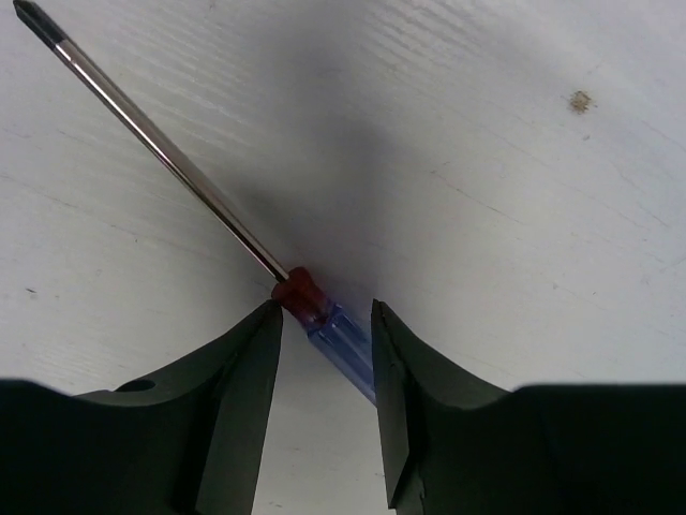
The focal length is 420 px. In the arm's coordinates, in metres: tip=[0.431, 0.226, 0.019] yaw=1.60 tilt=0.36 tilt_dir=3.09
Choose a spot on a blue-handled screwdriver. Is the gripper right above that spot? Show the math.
Blue-handled screwdriver: pixel (344, 337)
Going straight down, the gripper lands at: (325, 310)
Error right in the image ≈ 0.007 m
Error up in the image ≈ -0.009 m
Image right, in the arm's axes = (cos(yaw), sin(yaw)) = (cos(1.60), sin(1.60)) = (-0.029, 1.000)
Image up, in the arm's axes = (-sin(yaw), cos(yaw)) = (-1.000, -0.029)
Move = error right × image right + error up × image up = 0.007 × (-0.029, 1.000) + (-0.009) × (-1.000, -0.029) = (0.009, 0.007) m
New position = tip + move = (0.431, 0.226) + (0.009, 0.007) = (0.440, 0.233) m
Length of the move = √(0.009² + 0.007²) = 0.011 m
Lined up (within 0.02 m)? 0.011 < 0.02, so yes
